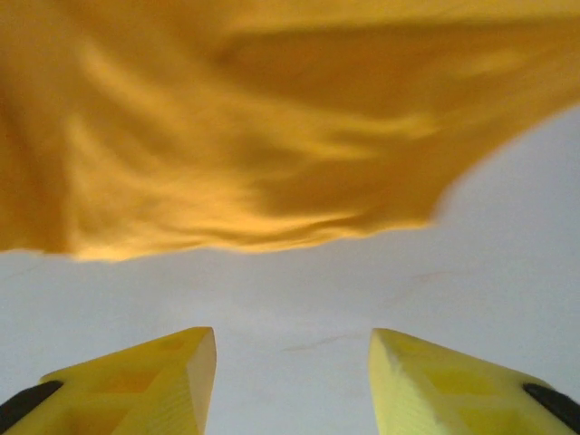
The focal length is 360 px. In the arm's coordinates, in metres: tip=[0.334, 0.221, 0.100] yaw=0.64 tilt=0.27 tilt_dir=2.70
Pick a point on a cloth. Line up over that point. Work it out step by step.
Cloth: pixel (254, 136)
Spot straight below the gripper: (314, 248)
Error right in the picture ~ -0.026 m
Error up in the picture ~ 0.053 m
Picture right, in the arm's axes = (cos(yaw), sin(yaw)) = (cos(0.64), sin(0.64)) = (0.802, 0.597)
Picture up, in the arm's axes = (-sin(yaw), cos(yaw)) = (-0.597, 0.802)
Move = error right * picture right + error up * picture up = -0.026 * (0.802, 0.597) + 0.053 * (-0.597, 0.802) = (-0.052, 0.027) m
Goal = tip + move = (0.334, 0.221) + (-0.052, 0.027) = (0.282, 0.248) m
Length of the move = sqrt((-0.052)**2 + 0.027**2) = 0.059 m
Lined up already (within 0.02 m)? 0.059 >= 0.02, so no
